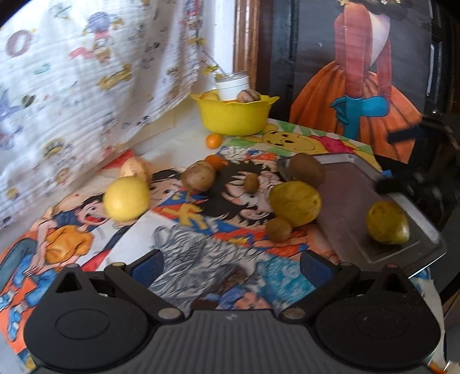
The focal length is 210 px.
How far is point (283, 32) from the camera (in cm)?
61.5
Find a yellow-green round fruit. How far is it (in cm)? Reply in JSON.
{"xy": [126, 198], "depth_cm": 22.5}
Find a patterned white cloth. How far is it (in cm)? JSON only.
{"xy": [91, 72], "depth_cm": 20.0}
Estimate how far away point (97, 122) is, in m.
0.248
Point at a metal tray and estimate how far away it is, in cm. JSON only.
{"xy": [347, 191], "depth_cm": 32.3}
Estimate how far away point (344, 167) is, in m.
0.388
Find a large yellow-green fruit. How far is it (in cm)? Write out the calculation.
Position in the image: (294, 201)
Opposite edges: (273, 211), (319, 194)
Span in the image = sqrt((319 - 273)**2 + (211 - 194)**2) = 49 px
Actual span ~ 5.8 cm
Distance = focal length * actual span / span in the image = 210 * 5.8 / 49 = 24.9 cm
